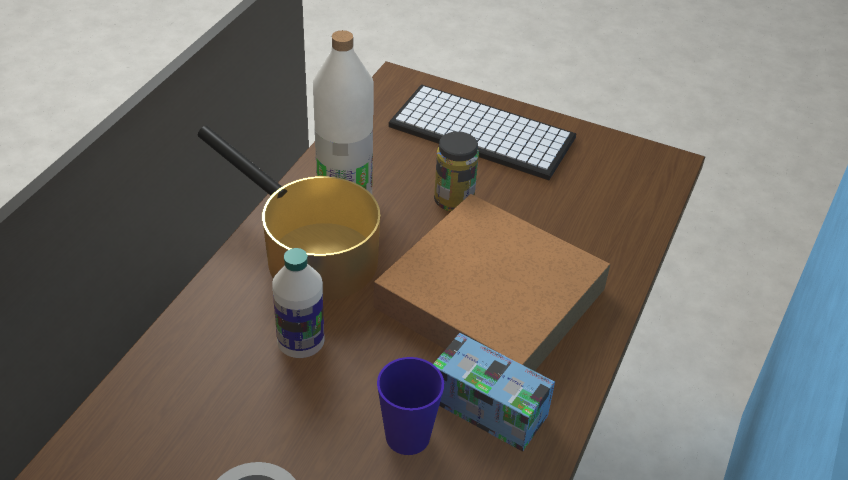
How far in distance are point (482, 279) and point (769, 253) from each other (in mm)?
1296

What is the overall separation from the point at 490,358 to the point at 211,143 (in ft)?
1.83

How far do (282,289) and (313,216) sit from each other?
0.28 meters

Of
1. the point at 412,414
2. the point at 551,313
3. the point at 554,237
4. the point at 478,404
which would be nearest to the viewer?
the point at 412,414

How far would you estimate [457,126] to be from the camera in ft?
5.84

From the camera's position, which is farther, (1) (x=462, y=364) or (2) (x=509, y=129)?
(2) (x=509, y=129)

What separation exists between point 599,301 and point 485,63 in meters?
1.66

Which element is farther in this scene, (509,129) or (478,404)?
(509,129)

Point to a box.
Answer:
(493, 391)

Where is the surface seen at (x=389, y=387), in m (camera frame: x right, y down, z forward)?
(-0.043, 0.185, 1.292)

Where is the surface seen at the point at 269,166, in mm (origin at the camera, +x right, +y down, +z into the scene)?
(-309, -147, 2053)

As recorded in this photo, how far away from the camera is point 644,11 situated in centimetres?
330.7

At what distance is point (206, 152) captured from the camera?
5.918ft

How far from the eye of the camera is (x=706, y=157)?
2.77 metres

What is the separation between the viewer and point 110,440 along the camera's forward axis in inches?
51.32

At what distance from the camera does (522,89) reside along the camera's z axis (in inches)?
116.76

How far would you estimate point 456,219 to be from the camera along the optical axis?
1550 mm

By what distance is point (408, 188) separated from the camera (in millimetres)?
1681
